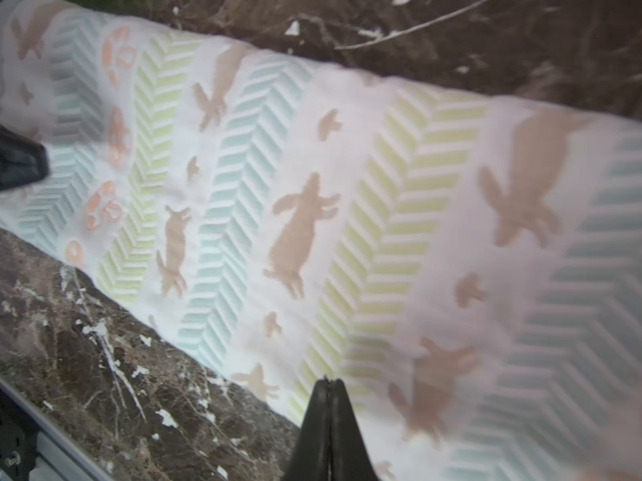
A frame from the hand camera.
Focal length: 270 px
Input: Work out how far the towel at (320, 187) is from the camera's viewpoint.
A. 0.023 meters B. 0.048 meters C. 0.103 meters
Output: C
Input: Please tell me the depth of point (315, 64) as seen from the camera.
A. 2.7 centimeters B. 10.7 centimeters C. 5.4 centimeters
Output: B
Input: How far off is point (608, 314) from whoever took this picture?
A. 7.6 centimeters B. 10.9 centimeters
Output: A
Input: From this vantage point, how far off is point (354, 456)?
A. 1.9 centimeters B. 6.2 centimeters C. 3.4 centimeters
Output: B
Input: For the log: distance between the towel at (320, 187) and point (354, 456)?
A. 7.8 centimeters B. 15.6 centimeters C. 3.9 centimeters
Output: A
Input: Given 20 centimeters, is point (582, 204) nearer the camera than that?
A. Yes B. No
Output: A
